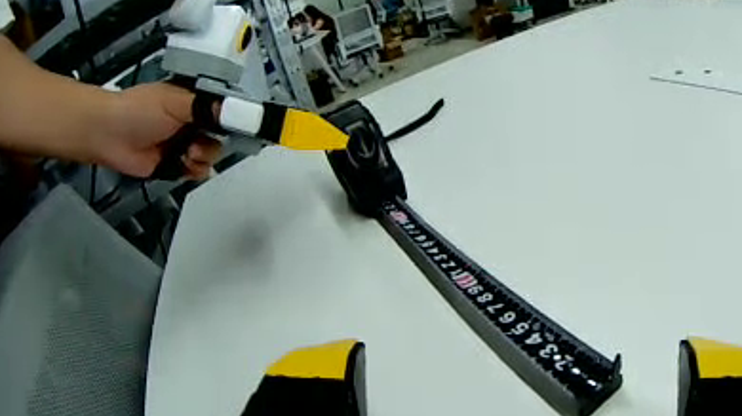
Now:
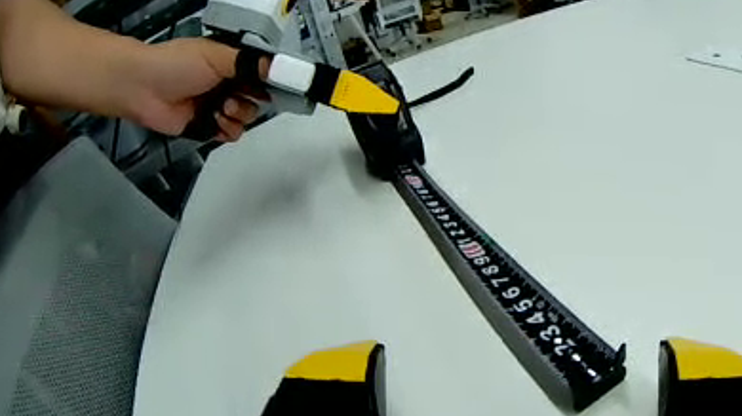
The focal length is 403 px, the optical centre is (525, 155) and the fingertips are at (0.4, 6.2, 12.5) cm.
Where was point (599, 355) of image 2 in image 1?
[597, 366]
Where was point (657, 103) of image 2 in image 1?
[627, 125]
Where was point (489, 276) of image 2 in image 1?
[485, 303]
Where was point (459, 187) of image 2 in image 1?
[443, 219]
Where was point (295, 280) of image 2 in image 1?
[291, 319]
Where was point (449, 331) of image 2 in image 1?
[451, 357]
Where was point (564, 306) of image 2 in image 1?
[559, 326]
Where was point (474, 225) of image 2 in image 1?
[464, 256]
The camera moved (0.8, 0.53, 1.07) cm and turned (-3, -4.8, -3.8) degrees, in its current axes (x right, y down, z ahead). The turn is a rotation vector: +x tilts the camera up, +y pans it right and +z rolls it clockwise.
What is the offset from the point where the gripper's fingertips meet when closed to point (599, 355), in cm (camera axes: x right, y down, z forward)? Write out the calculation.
Match in image 1: (597, 366)
Lens distortion: too large to triangulate
Estimated depth ~ 13.1 cm
Right of the camera ~ 2.7 cm
Down from the camera ~ 7.3 cm
Offset = (right, down, depth) - fingertips = (2.7, 7.3, 13.1) - (0.4, 6.2, 12.5) = (2.3, 1.1, 0.6) cm
Between the fingers? maybe
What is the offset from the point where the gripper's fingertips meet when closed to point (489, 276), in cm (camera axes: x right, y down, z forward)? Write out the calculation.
Match in image 1: (485, 303)
Lens distortion: too large to triangulate
Estimated depth ~ 18.2 cm
Right of the camera ~ -1.7 cm
Down from the camera ~ 5.7 cm
Offset = (right, down, depth) - fingertips = (-1.7, 5.7, 18.2) - (0.4, 6.2, 12.5) = (-2.1, -0.5, 5.7) cm
Between the fingers? no
